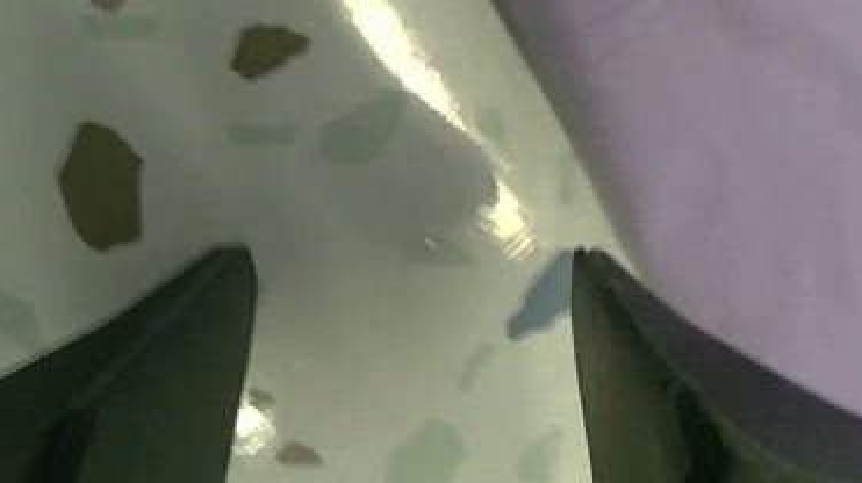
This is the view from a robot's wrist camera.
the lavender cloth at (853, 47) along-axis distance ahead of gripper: 5.2 centimetres
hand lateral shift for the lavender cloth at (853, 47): Right 8.9 centimetres
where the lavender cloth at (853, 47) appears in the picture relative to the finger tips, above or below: Above
